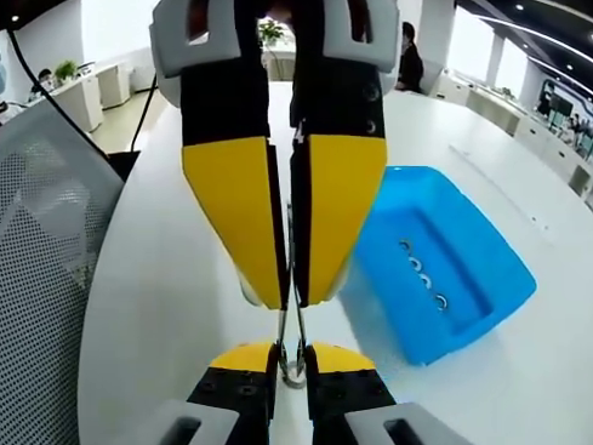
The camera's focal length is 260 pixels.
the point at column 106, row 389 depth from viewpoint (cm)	10.6
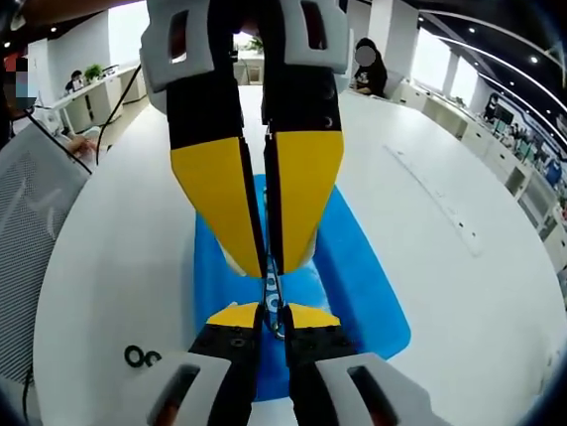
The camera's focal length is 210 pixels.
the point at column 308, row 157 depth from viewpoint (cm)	5.9
